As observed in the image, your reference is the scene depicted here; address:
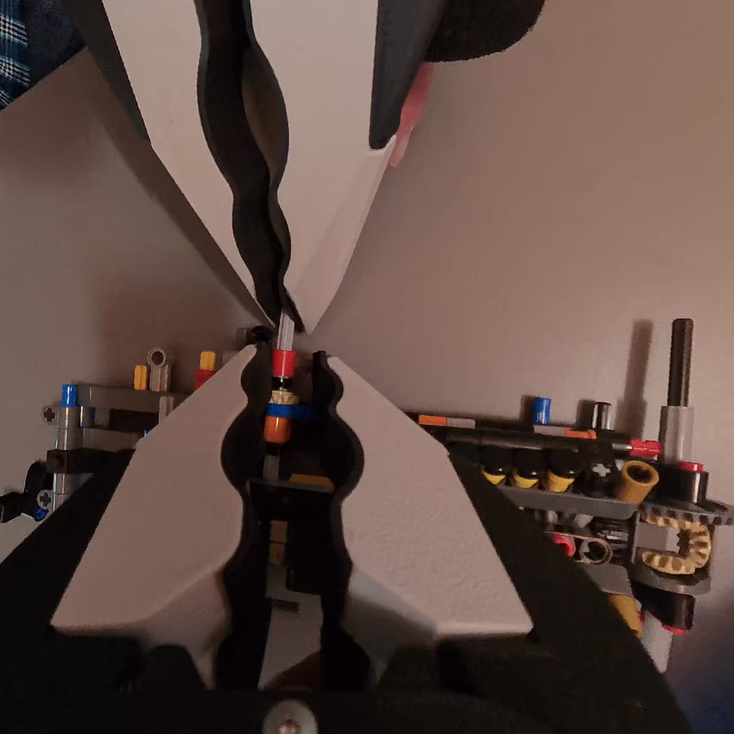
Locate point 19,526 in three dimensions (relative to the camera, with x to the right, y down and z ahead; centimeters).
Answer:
(-14.7, 6.8, 17.4)

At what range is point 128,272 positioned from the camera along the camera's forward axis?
0.17 metres

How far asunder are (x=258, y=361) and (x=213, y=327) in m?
0.05

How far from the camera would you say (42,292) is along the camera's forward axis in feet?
0.57

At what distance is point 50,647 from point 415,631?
0.05 m

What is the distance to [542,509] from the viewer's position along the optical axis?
5.10 inches

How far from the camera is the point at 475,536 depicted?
7.8cm

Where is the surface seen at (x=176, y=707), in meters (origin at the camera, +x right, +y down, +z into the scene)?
(-0.021, 0.037, 0.045)

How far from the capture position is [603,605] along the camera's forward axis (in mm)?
70

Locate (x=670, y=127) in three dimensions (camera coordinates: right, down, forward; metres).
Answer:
(0.084, -0.067, 0.157)

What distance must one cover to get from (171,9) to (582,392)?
0.478ft

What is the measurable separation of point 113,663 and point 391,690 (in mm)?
34

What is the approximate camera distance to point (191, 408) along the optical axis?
0.329 feet

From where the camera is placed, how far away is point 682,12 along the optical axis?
15.7cm

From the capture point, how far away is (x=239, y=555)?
68 mm

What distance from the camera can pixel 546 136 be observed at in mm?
160
